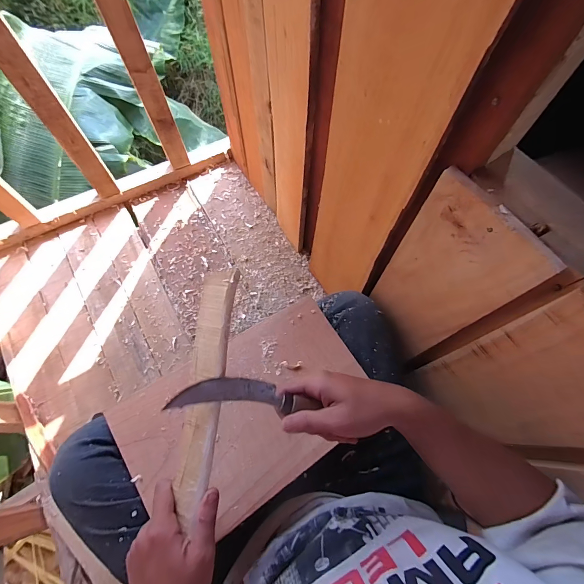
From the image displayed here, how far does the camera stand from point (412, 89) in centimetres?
29.8

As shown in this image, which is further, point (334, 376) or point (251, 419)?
point (251, 419)

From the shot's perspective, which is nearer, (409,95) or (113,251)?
(409,95)

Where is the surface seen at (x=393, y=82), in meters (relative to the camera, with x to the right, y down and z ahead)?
(0.099, -0.205, 0.316)

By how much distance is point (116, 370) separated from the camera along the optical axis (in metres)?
0.715

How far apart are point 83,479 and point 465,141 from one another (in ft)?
1.813

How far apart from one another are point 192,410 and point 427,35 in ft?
1.314

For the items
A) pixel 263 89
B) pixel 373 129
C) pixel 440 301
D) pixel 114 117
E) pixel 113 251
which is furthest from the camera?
pixel 114 117

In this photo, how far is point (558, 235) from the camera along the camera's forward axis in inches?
10.86

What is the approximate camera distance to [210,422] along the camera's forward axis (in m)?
0.323

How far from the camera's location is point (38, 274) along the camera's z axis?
80.4 centimetres

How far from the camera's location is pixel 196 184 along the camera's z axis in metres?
0.925

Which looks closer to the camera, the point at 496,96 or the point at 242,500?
the point at 496,96

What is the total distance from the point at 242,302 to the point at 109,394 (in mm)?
346

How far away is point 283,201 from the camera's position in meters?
0.767

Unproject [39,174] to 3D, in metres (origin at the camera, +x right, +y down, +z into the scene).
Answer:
(-1.099, -0.511, 1.404)

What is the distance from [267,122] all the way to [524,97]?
1.559 feet

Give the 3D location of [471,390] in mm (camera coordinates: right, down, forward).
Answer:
(248, 136, 445)

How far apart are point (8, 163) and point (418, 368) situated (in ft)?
5.603

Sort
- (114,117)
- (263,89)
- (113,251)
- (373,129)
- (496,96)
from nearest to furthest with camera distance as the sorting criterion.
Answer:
(496,96) < (373,129) < (263,89) < (113,251) < (114,117)

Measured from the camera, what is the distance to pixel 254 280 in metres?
0.799

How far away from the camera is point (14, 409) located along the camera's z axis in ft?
2.192

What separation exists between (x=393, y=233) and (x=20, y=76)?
0.715 m
